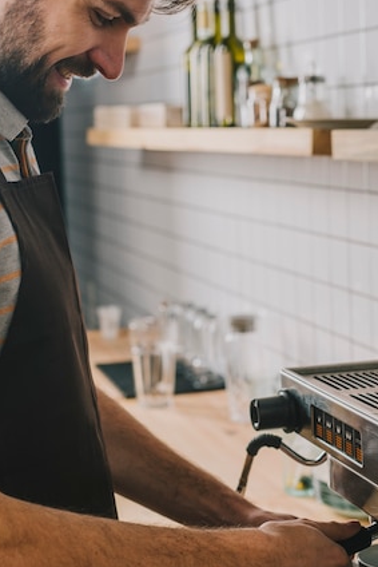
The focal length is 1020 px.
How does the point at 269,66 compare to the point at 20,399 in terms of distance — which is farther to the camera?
the point at 269,66

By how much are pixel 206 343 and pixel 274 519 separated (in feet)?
5.16

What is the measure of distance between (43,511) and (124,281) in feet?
9.78

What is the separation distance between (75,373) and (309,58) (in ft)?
4.04

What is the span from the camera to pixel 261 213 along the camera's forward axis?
2.64m

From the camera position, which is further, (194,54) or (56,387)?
(194,54)

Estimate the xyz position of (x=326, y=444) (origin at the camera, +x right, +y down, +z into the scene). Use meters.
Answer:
(0.15, 0.18, 1.13)

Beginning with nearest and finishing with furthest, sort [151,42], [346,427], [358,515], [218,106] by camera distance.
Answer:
[346,427] → [358,515] → [218,106] → [151,42]

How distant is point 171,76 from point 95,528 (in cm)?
239

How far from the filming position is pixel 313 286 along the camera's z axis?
236 centimetres

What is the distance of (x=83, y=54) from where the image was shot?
1297mm

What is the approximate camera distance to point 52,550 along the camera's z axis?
40.9 inches

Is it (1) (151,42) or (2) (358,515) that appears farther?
(1) (151,42)

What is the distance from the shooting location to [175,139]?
2.65m

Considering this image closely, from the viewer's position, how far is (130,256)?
393 cm

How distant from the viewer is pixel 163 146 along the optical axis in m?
2.76

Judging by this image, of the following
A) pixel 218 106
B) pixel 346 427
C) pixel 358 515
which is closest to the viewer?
pixel 346 427

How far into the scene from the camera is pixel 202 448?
91.3 inches

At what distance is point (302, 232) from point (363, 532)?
1.31 m

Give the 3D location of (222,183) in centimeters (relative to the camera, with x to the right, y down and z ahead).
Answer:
(9, -28, 290)

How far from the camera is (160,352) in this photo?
2681 millimetres

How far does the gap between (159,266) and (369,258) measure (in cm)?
155

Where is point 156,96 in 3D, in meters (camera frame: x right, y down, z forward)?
(-0.11, -0.63, 3.46)
